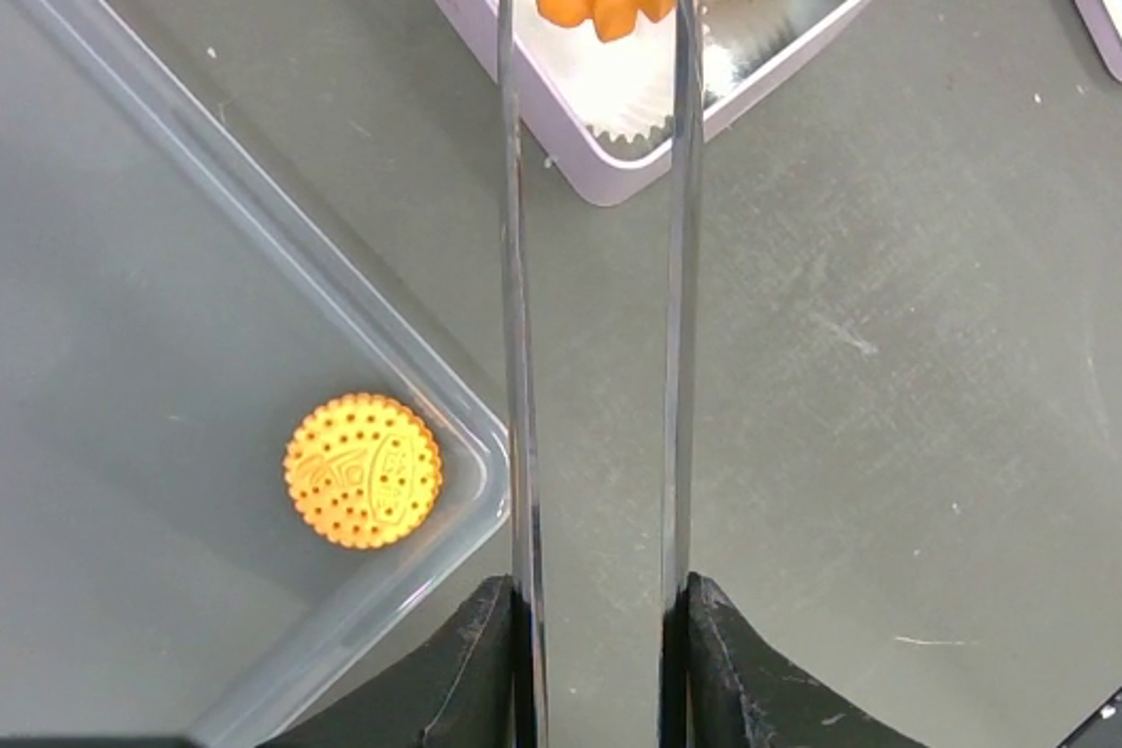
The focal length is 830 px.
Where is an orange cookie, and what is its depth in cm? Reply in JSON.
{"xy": [364, 464], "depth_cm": 25.9}
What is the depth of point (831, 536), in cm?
29.3
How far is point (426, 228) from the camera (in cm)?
26.4
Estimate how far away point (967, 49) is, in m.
0.276
